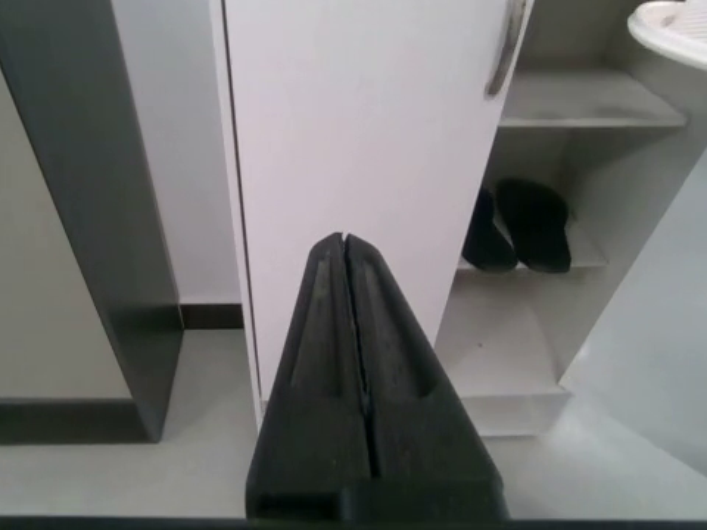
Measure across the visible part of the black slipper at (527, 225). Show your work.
Real span ≈ 8.2 cm
Edge pixels: (507, 227), (565, 224)
Apparent span = √((565 - 507)² + (227 - 224)²) = 58 px
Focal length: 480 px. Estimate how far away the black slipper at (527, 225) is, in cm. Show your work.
Depth = focal length · real span / apparent span = 480 · 8.2 / 58 = 67.9 cm
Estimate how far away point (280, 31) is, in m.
0.393
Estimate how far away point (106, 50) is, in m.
0.613
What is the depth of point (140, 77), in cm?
69.2
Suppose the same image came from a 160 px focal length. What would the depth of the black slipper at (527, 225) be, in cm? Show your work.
Depth = focal length · real span / apparent span = 160 · 8.2 / 58 = 22.6 cm
